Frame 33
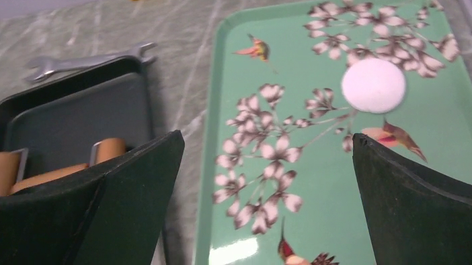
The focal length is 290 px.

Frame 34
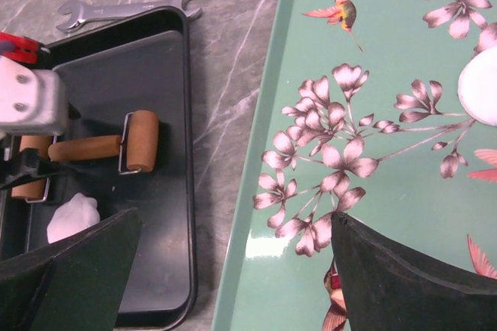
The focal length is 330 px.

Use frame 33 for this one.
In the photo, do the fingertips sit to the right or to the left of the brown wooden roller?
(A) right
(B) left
(A) right

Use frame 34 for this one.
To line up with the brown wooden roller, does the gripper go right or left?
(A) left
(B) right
(A) left

